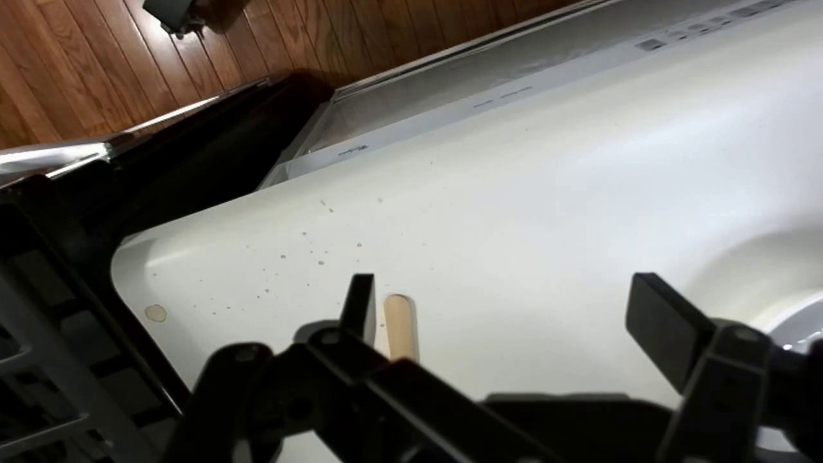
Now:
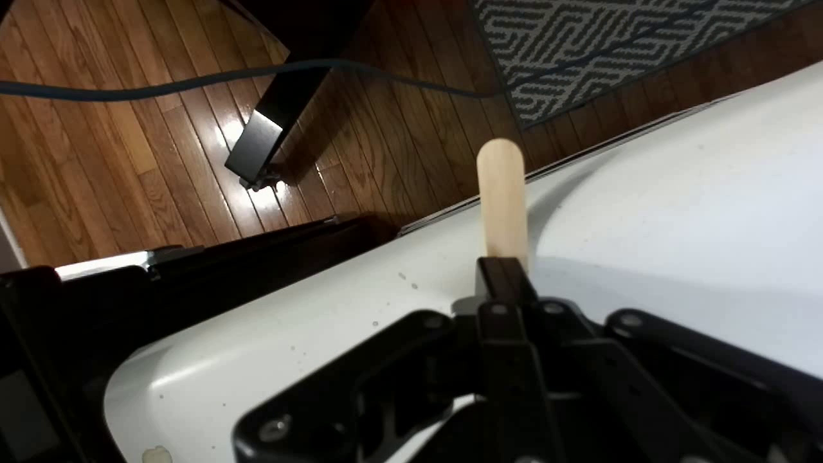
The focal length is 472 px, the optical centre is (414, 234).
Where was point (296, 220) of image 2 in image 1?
[225, 72]
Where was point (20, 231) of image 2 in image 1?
out of view
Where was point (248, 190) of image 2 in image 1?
[171, 35]
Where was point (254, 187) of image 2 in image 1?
[178, 34]
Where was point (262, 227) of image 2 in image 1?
[189, 76]
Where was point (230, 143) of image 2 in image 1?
out of view
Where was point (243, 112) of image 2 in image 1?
out of view
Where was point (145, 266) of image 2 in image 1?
[107, 159]
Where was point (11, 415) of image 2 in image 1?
[41, 283]
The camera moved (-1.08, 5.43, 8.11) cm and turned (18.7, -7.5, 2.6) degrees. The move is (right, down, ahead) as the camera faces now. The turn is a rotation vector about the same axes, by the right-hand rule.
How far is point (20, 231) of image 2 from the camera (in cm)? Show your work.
Same point in image 1: out of view, so can't triangulate
Depth ≈ 123.7 cm
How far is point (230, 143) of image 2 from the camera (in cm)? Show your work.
Same point in image 1: out of view, so can't triangulate
Depth ≈ 117.0 cm
